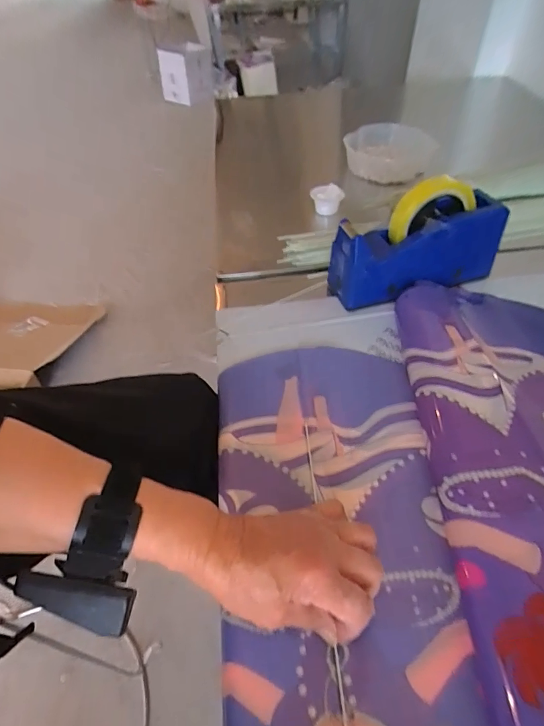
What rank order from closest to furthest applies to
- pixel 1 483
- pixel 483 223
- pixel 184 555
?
pixel 1 483
pixel 184 555
pixel 483 223

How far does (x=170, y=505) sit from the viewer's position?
284 millimetres

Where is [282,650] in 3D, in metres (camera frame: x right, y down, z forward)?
(0.007, 0.199, 0.289)

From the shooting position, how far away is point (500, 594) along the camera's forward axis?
282mm

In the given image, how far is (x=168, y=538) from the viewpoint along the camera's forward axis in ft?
0.874

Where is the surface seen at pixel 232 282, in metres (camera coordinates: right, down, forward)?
(-0.055, -0.111, 0.577)

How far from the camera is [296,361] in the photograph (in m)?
0.475

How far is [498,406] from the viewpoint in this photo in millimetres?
380

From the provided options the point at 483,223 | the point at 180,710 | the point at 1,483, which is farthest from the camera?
the point at 180,710

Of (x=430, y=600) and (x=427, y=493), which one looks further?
(x=427, y=493)

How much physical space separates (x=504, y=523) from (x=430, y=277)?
29.1cm

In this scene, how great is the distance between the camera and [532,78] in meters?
1.224

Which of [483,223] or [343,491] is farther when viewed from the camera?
[483,223]

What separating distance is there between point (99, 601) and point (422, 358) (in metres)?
0.342

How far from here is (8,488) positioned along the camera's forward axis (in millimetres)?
239

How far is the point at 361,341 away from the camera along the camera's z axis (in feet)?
1.597

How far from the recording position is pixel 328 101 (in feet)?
3.820

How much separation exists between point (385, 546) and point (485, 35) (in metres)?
1.349

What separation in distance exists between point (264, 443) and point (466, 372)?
8.18 inches

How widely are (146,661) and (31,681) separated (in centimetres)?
18.5

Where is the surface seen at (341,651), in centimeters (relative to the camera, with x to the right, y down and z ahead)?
(4.8, 19.7, 28.7)

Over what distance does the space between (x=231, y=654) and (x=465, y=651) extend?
0.160 m

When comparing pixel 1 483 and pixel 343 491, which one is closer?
pixel 1 483
